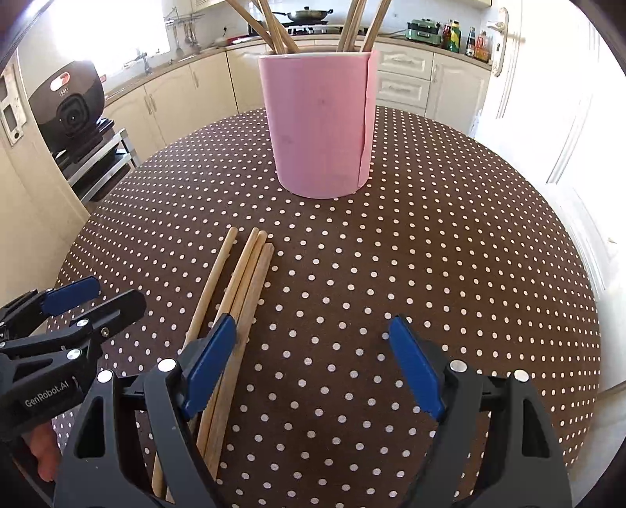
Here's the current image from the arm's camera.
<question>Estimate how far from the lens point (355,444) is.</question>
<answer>3.4 in</answer>
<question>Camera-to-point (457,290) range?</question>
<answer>5.3 in</answer>
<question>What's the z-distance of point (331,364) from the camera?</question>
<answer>4.5 in</answer>
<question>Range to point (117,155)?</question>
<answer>23.8 in</answer>
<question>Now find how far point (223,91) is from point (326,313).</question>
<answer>80.3 in</answer>
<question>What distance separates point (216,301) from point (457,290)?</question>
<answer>5.9 in</answer>
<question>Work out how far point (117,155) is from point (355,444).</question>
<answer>39.3 in</answer>
